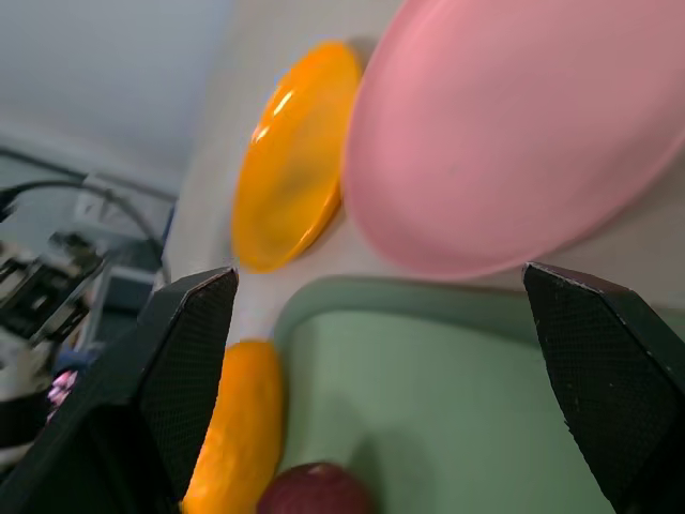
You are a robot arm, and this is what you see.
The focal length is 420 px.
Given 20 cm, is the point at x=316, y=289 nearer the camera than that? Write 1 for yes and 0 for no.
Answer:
0
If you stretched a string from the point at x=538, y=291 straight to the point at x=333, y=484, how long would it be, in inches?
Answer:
4.7 in.
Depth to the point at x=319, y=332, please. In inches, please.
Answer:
10.3 in.
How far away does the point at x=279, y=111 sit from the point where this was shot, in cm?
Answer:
40.6 cm.
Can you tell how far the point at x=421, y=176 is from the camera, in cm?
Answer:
22.8 cm.
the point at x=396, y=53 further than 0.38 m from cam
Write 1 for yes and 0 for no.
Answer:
0
